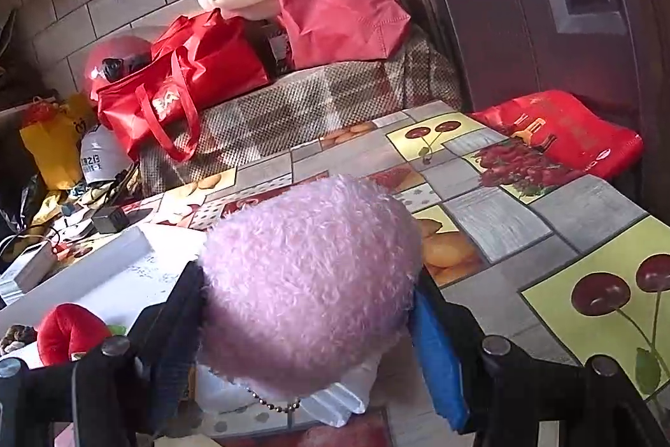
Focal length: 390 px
Q: How wide should I open the fingers to get around the pink plush ball at pixel column 311, row 274?
A: 55mm.
Q: ok so the patterned cloth at pixel column 301, row 107 and the red plush at pixel column 67, row 329, which one is further away from the camera in this shot
A: The patterned cloth.
Q: Could you work out the distance between the patterned cloth at pixel column 301, row 107 and the red plush at pixel column 67, row 329?
A: 644mm.
Q: Which is at a greater distance from the camera, the pink plush ball at pixel column 311, row 274 or the red bag at pixel column 340, row 12?
A: The red bag.
